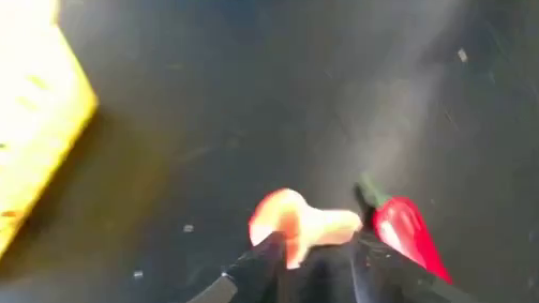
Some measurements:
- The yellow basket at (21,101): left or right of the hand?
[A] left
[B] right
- A
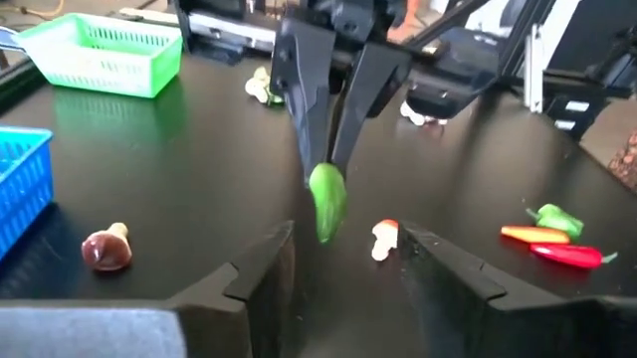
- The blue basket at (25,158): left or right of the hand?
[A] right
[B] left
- B
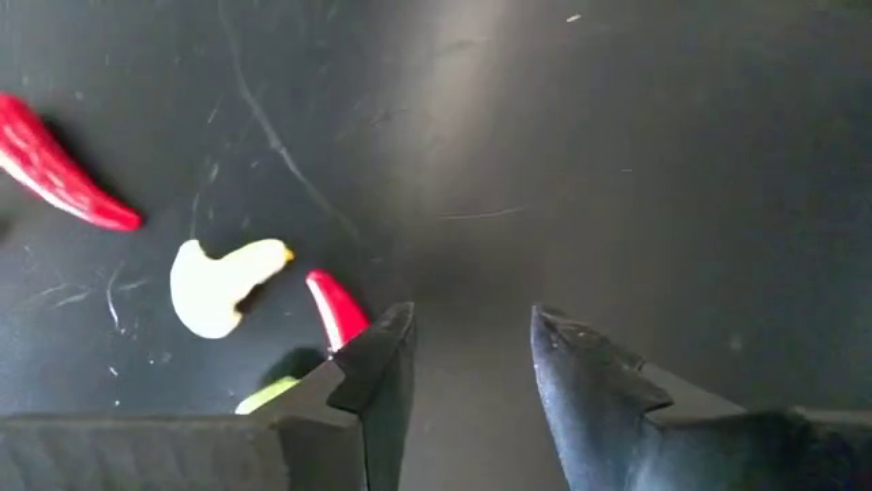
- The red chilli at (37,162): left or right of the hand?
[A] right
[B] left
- B
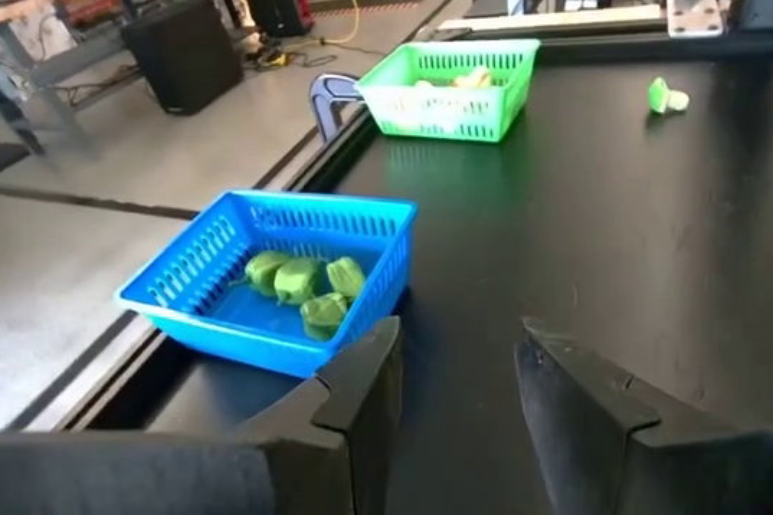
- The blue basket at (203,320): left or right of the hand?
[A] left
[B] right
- A
